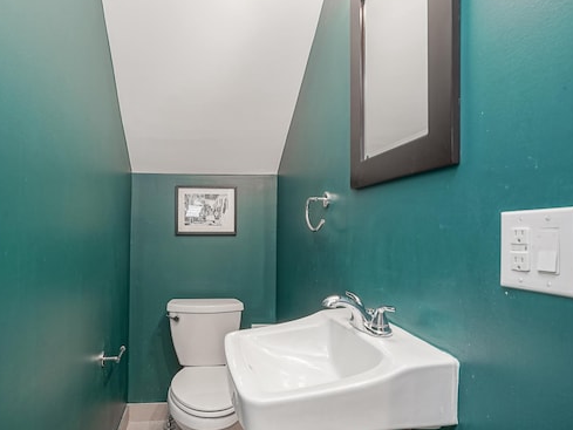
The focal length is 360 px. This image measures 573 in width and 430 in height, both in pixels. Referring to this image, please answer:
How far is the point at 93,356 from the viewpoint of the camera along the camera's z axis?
4.43 feet

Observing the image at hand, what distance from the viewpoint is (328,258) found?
146 centimetres

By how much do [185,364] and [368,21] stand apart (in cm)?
192

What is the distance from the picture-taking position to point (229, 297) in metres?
2.34

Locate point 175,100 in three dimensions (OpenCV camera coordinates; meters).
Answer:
(-0.60, -0.62, 1.88)

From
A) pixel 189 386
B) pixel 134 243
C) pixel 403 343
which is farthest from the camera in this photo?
pixel 134 243

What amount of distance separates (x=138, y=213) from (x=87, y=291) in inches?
41.5

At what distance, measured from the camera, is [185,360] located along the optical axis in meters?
2.03

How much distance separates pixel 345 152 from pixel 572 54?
0.79m

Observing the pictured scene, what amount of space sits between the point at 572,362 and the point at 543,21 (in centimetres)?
50

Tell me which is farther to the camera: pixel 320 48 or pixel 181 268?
pixel 181 268

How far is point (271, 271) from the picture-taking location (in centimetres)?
243

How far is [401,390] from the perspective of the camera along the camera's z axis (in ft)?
2.31

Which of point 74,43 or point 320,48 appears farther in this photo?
point 320,48

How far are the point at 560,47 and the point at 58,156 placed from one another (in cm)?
117

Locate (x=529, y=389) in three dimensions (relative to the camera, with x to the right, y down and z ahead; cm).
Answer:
(38, 27, 59)

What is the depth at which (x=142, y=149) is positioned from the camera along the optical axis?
2108mm

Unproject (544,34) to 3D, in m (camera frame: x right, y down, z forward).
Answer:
(0.39, -0.28, 0.59)

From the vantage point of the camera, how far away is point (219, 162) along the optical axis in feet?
7.49

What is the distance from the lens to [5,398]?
70 cm

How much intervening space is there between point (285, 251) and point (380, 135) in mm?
1261

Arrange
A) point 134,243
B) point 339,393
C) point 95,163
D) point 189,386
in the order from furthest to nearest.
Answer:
point 134,243 → point 189,386 → point 95,163 → point 339,393

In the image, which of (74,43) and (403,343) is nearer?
(403,343)
